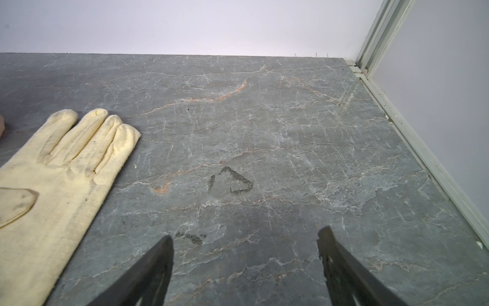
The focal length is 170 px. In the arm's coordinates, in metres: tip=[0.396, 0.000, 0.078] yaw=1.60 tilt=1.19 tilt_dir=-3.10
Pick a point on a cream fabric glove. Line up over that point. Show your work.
Cream fabric glove: at (56, 177)
Going straight down, the gripper lands at: (246, 266)
Gap right in the image ≈ -0.201 m
Gap up in the image ≈ 0.073 m
Image right, in the arm's axes = (cos(yaw), sin(yaw)) = (cos(1.60), sin(1.60)) = (-0.029, 1.000)
Image up, in the arm's axes = (-sin(yaw), cos(yaw)) = (-1.000, -0.029)
Move = gap right × image right + gap up × image up = -0.201 × (-0.029, 1.000) + 0.073 × (-1.000, -0.029) = (-0.067, -0.203) m
Goal = tip + move = (0.396, 0.000) + (-0.067, -0.203) = (0.329, -0.203) m
Length of the move = √((-0.067)² + (-0.203)²) = 0.214 m
Lined up to begin with (within 0.02 m)? 0.214 ≥ 0.02, so no
